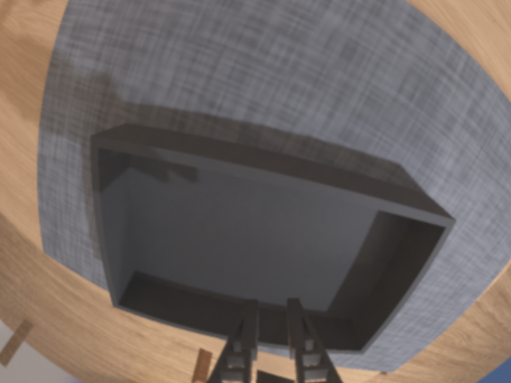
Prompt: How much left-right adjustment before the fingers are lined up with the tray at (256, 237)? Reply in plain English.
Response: The side-to-side move that centers the gripper on the tray at (256, 237) is 1.2 centimeters left.

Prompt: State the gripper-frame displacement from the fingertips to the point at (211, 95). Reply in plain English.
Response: Reaching the point at (211, 95) means the fingers travel 4.0 centimeters left, 9.8 centimeters up and 8.3 centimeters forward.

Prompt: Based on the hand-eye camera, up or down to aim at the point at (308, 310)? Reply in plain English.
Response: In image space, the end effector points at the point at (308, 310) after moving down.

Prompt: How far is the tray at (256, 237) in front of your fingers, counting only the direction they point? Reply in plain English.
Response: Along where the gripper points, the separation between its tips and the tray at (256, 237) is 7.9 centimeters.

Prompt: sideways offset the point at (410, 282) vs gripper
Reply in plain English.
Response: Seen from the wrist camera, the point at (410, 282) is offset from the fingertips by 10.8 centimeters right.

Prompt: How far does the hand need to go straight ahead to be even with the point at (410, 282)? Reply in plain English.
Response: The forward distance from the fingertips along the approach axis to the point at (410, 282) is 3.6 centimeters.

